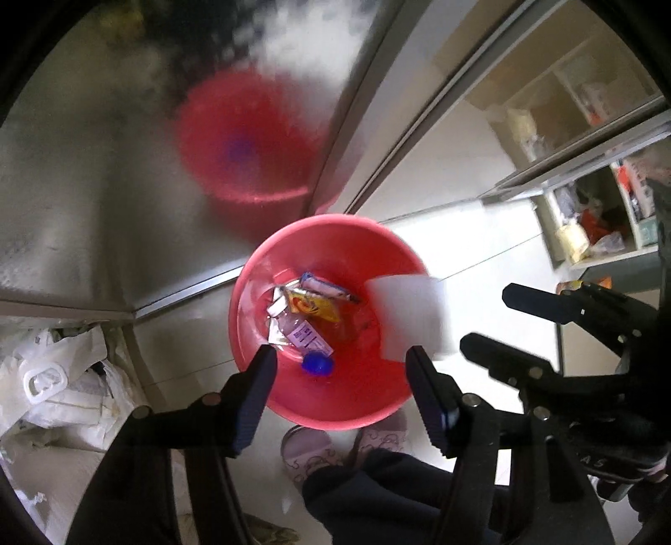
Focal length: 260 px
pixel column 158, row 291 distance from viewpoint ... 11in
pixel column 393, row 229 distance from viewpoint ... 20in
pixel column 349, row 101 distance from viewpoint ... 4in
pixel column 421, row 152 distance from viewpoint ... 8in
pixel column 402, row 113 distance from viewpoint ... 5in
pixel column 276, row 405 distance from viewpoint ... 8in
pixel column 262, row 86 distance from lens ... 3in
d(pixel column 421, row 152, pixel column 393, row 229) ... 12in
